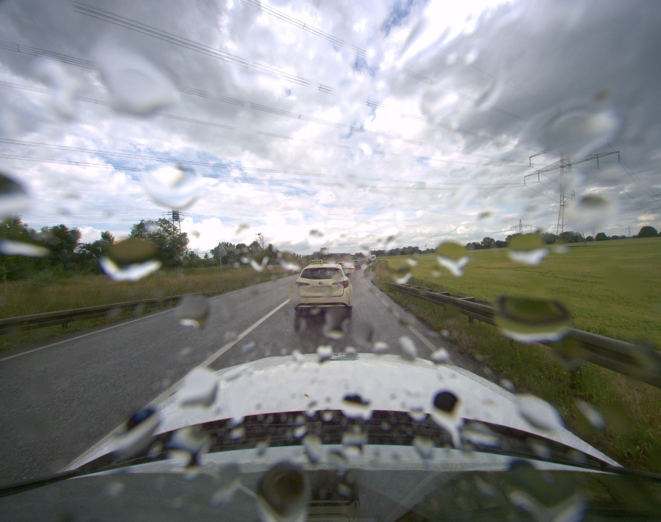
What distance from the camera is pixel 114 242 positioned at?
155 ft

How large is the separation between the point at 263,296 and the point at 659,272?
90.6 ft

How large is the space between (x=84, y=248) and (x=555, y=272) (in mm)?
65411

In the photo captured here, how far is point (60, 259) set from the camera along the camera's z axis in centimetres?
3812

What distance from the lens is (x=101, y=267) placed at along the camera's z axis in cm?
3811

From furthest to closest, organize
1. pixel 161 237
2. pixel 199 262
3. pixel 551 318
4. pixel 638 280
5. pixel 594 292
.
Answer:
pixel 199 262
pixel 161 237
pixel 638 280
pixel 594 292
pixel 551 318

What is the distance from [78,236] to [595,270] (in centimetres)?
7038

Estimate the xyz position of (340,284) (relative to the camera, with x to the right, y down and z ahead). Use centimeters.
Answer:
(15, 67, 667)

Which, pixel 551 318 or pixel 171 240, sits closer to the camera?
pixel 551 318

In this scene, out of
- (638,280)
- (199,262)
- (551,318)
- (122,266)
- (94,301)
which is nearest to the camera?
(551,318)

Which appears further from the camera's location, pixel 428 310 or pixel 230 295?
pixel 230 295

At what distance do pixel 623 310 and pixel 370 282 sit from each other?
37.6 ft

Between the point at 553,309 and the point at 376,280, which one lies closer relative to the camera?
the point at 553,309

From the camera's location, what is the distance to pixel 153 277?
32711 millimetres

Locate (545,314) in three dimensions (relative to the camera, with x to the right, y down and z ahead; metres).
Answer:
(6.49, 1.68, 7.64)

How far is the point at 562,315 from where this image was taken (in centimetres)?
851

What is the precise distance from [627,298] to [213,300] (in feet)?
57.9

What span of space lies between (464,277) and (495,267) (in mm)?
15920

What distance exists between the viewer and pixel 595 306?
9.60 meters

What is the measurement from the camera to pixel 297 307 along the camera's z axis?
263 inches

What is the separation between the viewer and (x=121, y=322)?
6.70 m

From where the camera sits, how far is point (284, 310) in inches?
305

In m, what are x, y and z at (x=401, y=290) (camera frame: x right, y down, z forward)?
(2.80, 1.29, 10.40)
